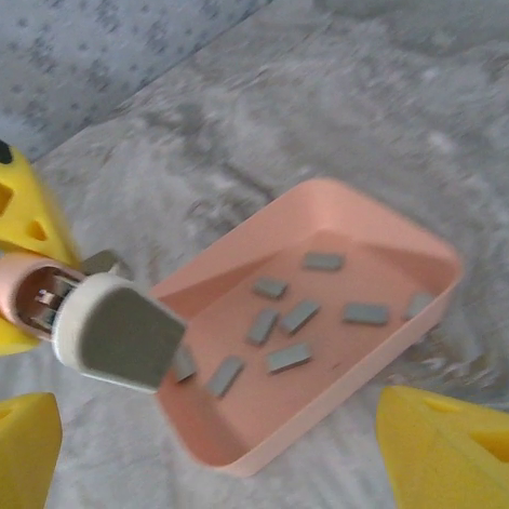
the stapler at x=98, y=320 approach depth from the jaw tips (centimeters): 1.9
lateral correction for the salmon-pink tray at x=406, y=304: right
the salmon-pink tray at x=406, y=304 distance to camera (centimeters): 26.5
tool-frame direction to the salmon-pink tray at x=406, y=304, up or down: down
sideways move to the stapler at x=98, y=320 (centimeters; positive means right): -3.0
